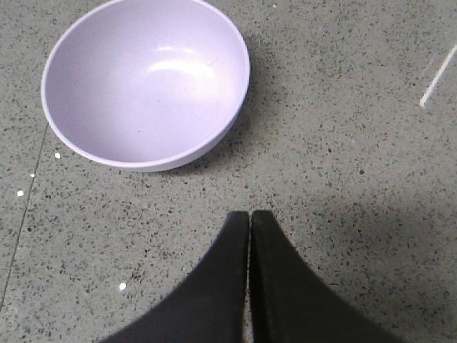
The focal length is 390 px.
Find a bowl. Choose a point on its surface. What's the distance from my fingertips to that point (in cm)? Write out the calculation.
Where the fingertips would meet: pixel (251, 239), depth ≈ 12.0 cm
Bowl: pixel (145, 78), depth ≈ 30.5 cm
Forward = object depth - fingertip depth = 30.5 - 12.0 = 18.5 cm
Right of the fingertips ≈ -8.2 cm
Down from the fingertips ≈ -8.0 cm
Total distance = sqrt(forward^2 + right^2 + down^2) = sqrt(18.5^2 + (-8.2)^2 + (-8.0)^2) = 21.8 cm
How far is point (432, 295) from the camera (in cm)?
24.5
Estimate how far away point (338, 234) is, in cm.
26.3
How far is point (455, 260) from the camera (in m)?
0.254
